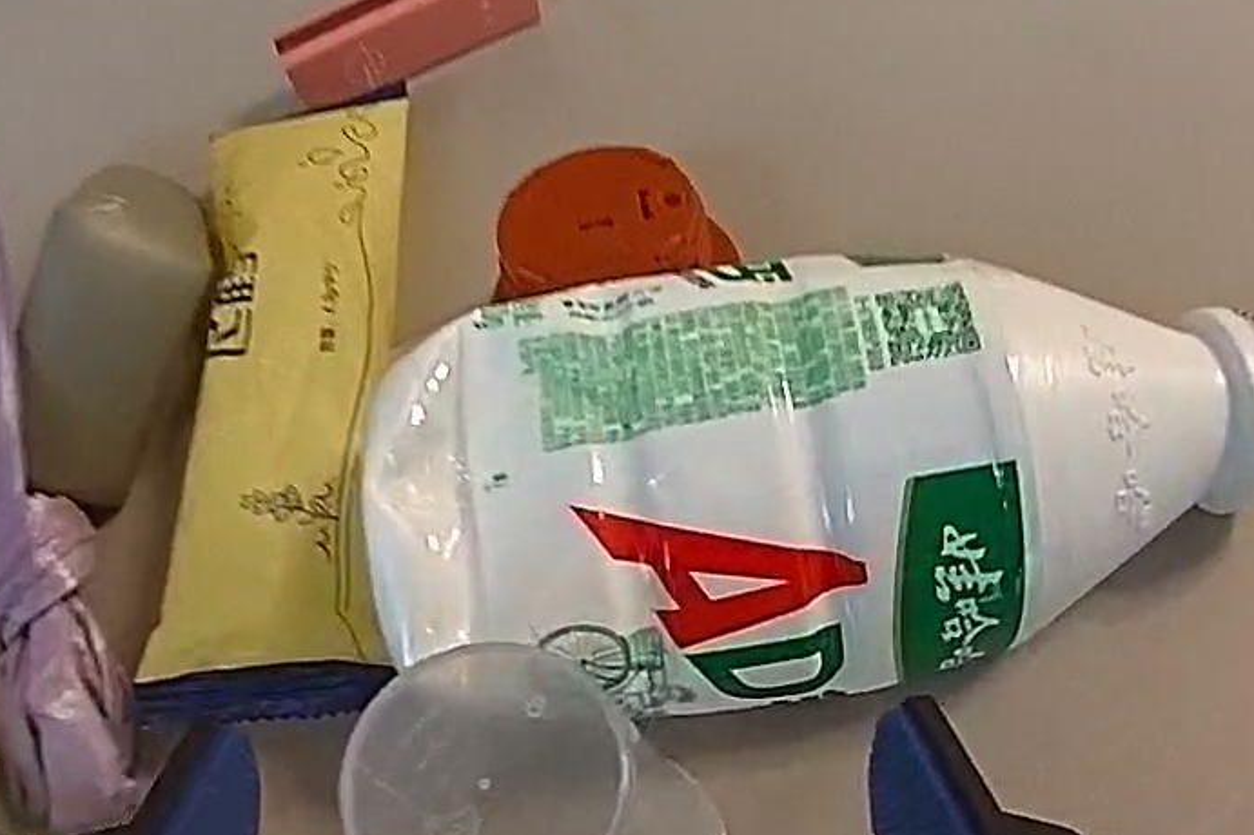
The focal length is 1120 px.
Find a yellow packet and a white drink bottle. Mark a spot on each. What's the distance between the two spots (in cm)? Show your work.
Yellow packet: at (309, 200), depth: about 21.3 cm
White drink bottle: at (754, 478), depth: about 14.4 cm
Gap in the image plane: about 9.2 cm
Depth gap = 21.3 - 14.4 = 6.9 cm
Distance = sqrt(gap in the image plane^2 + depth gap^2) = sqrt(9.2^2 + 6.9^2) = 11.5 cm
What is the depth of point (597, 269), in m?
0.18
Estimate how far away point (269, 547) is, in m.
0.17
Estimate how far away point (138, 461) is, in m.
0.21
